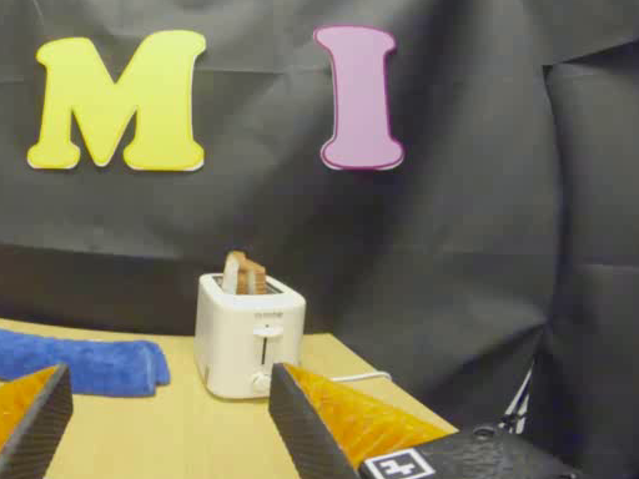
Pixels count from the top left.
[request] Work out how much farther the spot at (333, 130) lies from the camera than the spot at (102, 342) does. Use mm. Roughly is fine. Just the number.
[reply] 101
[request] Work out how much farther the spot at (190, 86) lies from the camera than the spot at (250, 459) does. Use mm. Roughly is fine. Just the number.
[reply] 275
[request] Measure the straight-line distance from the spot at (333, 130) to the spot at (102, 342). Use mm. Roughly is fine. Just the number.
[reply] 552
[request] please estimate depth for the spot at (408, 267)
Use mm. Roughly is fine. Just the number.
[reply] 715
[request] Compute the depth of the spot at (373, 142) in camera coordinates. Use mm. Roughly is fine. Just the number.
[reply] 664
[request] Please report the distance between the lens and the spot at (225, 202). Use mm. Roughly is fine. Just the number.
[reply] 658
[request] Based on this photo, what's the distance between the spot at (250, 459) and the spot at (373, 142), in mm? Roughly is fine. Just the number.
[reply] 556
